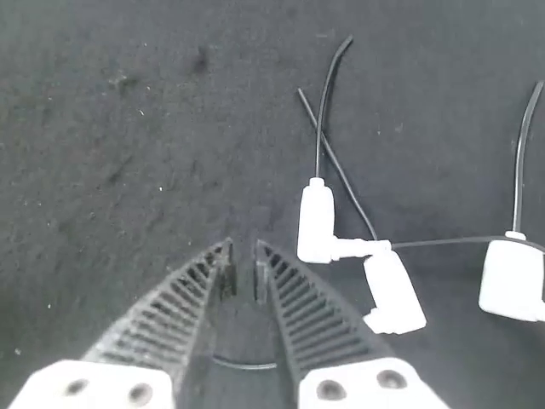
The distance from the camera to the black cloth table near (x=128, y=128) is 291 millimetres.
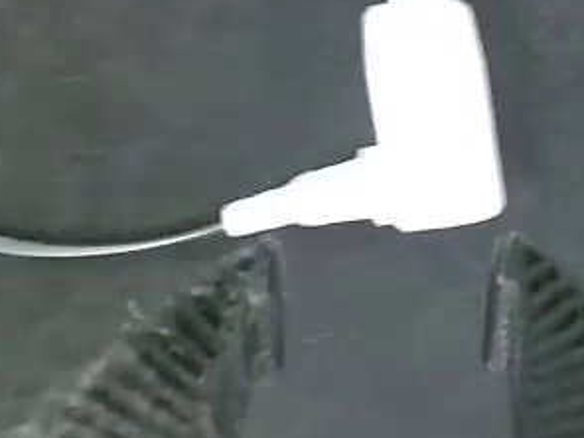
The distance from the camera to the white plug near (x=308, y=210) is 222 millimetres.
